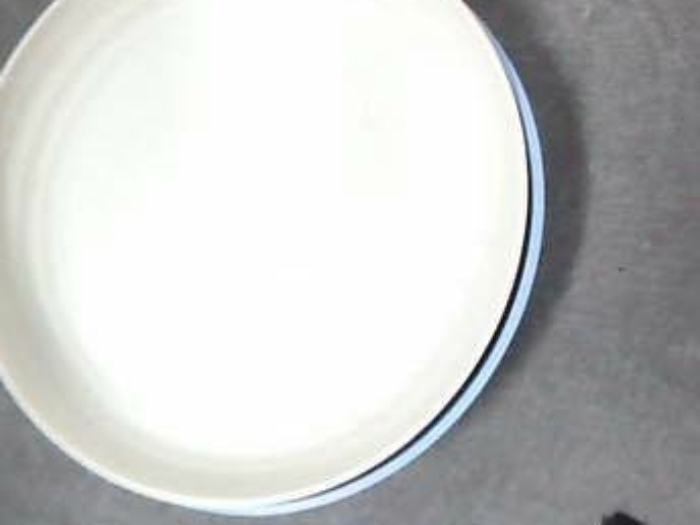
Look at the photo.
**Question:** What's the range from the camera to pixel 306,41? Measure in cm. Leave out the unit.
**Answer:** 34

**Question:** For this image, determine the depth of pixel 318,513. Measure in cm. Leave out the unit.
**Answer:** 32

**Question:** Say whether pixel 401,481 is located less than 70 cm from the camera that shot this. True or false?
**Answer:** True

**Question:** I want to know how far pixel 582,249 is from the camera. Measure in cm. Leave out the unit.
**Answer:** 31

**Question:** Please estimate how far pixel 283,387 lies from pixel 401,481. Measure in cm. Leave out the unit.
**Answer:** 5

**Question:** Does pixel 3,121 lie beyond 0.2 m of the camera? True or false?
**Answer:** True

